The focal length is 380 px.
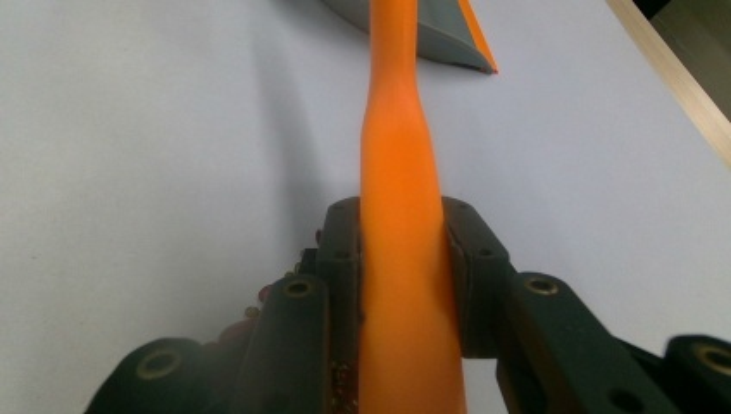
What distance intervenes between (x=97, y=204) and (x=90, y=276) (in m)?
0.030

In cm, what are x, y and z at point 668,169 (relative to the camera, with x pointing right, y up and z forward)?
(20.4, 2.5, 24.9)

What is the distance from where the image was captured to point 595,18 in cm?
33.7

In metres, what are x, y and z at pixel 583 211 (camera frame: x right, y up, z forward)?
(0.124, -0.002, 0.210)

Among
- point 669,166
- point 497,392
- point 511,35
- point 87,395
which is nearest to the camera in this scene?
point 87,395

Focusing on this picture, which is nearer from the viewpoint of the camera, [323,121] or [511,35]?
[323,121]

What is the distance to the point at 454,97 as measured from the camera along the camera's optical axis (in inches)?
9.10

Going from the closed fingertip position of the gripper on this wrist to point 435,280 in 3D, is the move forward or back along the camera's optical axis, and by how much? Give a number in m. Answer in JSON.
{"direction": "back", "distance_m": 0.031}

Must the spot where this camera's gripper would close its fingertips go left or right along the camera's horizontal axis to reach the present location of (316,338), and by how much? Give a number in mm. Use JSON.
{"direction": "left", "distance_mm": 16}

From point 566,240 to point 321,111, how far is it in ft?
0.478

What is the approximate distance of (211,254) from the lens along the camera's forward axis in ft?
0.477

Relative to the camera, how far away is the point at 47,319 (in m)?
0.121

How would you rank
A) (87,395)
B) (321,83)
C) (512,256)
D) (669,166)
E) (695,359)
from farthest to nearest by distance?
(669,166)
(321,83)
(512,256)
(87,395)
(695,359)

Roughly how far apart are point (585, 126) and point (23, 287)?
30.3cm

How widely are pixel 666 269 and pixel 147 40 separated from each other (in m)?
0.302

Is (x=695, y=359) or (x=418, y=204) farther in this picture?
(x=418, y=204)

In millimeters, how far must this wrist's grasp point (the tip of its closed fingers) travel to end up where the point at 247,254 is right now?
67

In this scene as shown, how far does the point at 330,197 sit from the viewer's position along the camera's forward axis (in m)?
0.172

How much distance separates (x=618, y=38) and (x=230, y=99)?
1.101 ft

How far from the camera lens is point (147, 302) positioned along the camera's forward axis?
0.431ft

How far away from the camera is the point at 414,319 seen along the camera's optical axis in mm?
77

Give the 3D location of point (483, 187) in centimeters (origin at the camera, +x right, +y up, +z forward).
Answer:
(6.4, 1.1, 20.0)

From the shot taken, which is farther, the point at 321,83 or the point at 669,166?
the point at 669,166

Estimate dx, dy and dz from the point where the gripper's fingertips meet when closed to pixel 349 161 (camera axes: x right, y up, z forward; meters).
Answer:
(-0.016, 0.031, 0.073)

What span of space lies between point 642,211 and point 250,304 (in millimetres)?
227

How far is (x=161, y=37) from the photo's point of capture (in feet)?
0.640

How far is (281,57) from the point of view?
0.690 feet
